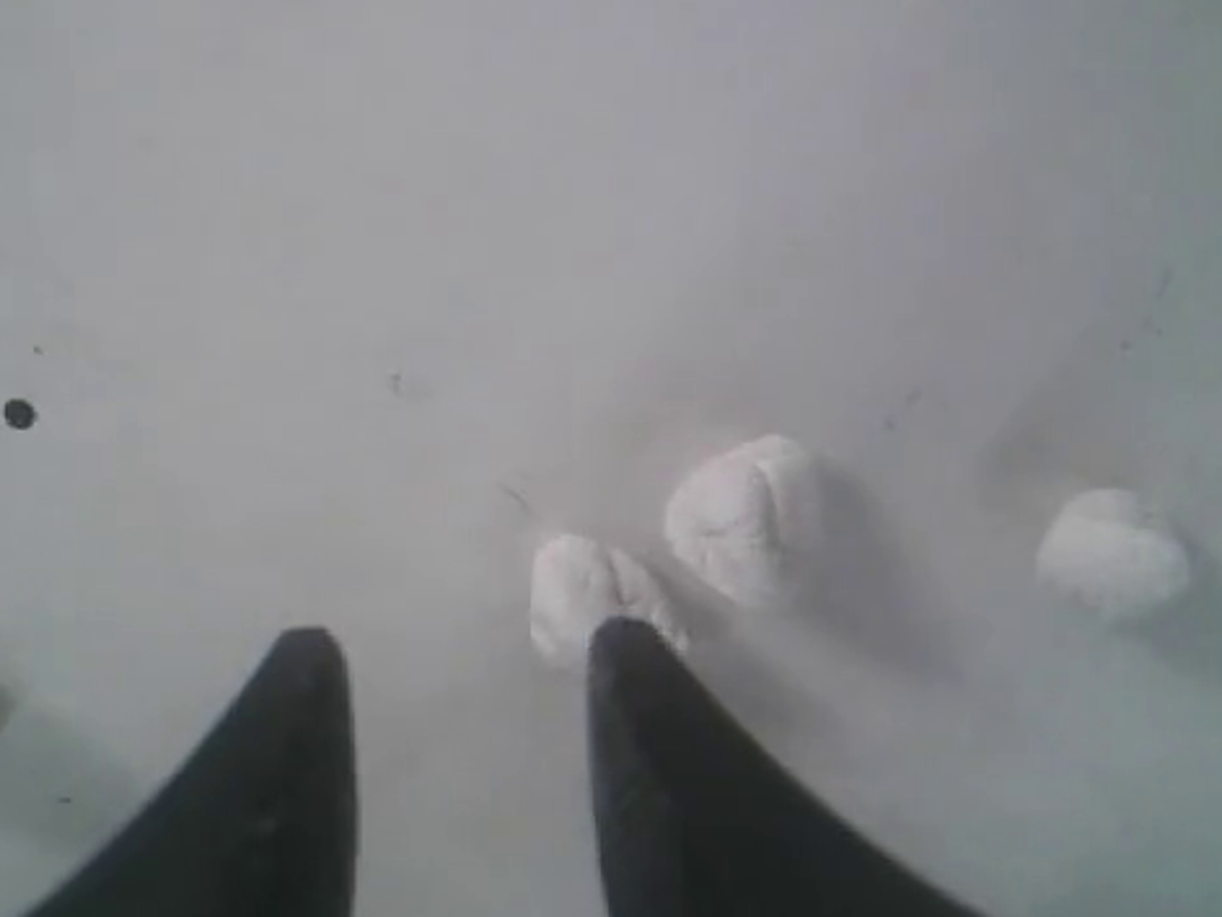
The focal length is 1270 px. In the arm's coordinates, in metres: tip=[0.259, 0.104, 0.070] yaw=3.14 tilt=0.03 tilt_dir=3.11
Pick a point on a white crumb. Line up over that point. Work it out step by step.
White crumb: pixel (583, 591)
Spot straight below the gripper: (437, 471)
Gap right in the image: about 0.022 m
Gap up in the image: about -0.017 m
Image right, in the arm's axes = (cos(yaw), sin(yaw)) = (cos(3.14), sin(3.14)) = (-1.000, 0.002)
Image up, in the arm's axes = (-sin(yaw), cos(yaw)) = (-0.002, -1.000)
Move = gap right * image right + gap up * image up = 0.022 * (-1.000, 0.002) + (-0.017) * (-0.002, -1.000) = (-0.022, 0.017) m
New position = tip + move = (0.259, 0.104) + (-0.022, 0.017) = (0.237, 0.121) m
Length of the move = sqrt((-0.022)^2 + 0.017^2) = 0.028 m
Lined up to begin with (within 0.02 m)? 0.028 >= 0.02, so no
